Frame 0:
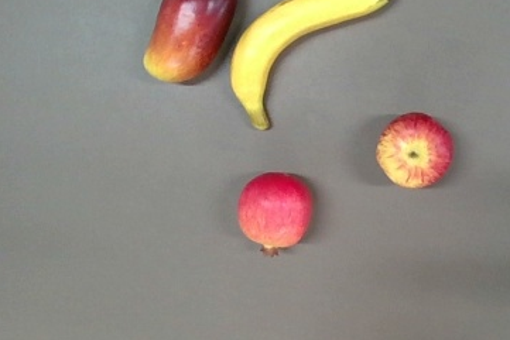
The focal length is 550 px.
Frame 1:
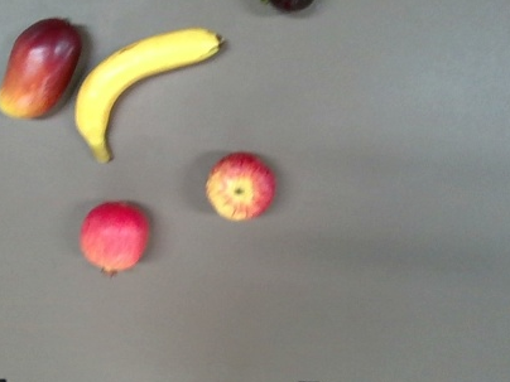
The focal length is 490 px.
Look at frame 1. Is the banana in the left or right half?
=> left
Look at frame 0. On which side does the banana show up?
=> right
